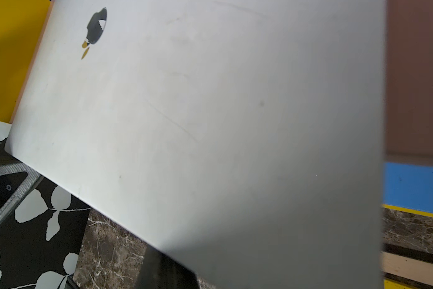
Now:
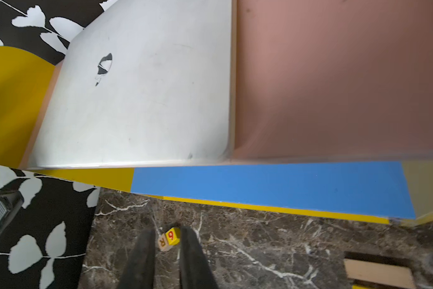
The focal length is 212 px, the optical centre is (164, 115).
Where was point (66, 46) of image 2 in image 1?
out of view
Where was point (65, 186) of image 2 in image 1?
hidden
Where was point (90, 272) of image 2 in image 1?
[95, 226]
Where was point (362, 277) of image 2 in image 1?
[398, 272]
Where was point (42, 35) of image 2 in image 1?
out of view
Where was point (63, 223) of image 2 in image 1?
hidden
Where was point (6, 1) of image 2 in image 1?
out of view
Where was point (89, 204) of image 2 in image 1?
hidden
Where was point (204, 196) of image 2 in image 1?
hidden
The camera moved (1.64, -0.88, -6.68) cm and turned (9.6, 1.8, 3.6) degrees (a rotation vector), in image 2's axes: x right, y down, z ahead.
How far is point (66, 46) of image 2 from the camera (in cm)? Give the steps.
In image 1: out of view, so can't triangulate
Estimated depth ≈ 56.0 cm
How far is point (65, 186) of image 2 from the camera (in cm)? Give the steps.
In image 1: hidden, so can't triangulate
Estimated depth ≈ 79.7 cm
